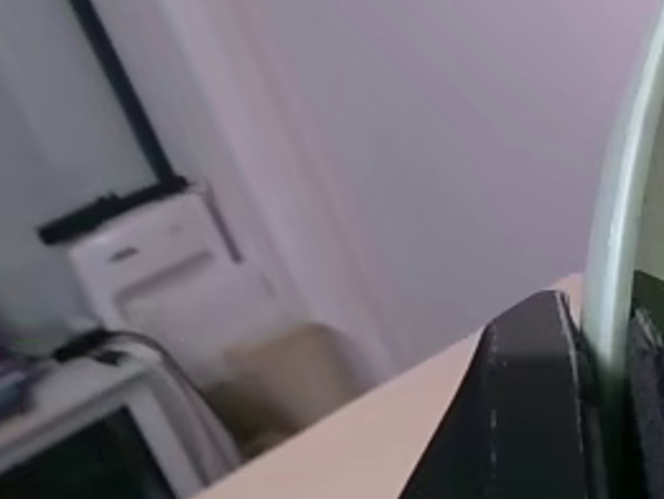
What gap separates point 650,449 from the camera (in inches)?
2.73

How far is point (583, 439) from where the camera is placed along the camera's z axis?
6.6 centimetres

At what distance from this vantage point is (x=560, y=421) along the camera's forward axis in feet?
0.222

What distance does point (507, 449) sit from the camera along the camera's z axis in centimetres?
6.6

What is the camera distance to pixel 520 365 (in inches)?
2.87

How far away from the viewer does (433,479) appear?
6.8cm

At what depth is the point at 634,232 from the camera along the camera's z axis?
0.267ft

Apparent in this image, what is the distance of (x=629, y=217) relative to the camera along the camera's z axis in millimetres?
81
